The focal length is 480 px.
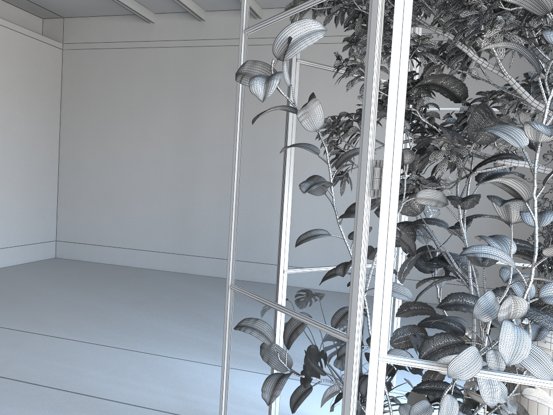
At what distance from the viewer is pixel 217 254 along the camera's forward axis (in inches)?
311

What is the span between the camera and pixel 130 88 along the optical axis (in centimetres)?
824

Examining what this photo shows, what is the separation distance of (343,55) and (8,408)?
6072mm

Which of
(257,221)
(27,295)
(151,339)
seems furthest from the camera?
(257,221)

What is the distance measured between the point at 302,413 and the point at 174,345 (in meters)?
1.68

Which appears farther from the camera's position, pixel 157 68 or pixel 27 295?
pixel 157 68

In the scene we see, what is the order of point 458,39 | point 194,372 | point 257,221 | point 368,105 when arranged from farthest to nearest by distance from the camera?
point 257,221
point 194,372
point 458,39
point 368,105

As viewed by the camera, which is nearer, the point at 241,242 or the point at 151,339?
the point at 151,339

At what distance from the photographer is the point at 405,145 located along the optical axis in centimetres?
699

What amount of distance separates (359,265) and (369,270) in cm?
595

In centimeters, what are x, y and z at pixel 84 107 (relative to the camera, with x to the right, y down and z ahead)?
(-341, -178, 851)

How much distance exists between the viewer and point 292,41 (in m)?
1.41

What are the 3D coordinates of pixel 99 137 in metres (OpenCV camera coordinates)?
(-3.13, -1.23, 8.45)

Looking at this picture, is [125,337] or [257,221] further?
[257,221]

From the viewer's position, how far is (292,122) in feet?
8.14

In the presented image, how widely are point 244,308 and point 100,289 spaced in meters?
2.09

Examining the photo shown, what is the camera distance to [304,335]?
16.9 feet

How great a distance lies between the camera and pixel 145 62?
8140mm

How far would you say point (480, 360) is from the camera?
1325mm

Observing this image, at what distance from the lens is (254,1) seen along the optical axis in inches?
282

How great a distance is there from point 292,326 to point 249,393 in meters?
2.15

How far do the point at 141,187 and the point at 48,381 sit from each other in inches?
193

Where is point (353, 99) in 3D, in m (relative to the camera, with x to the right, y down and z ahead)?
(1.15, -1.62, 7.18)
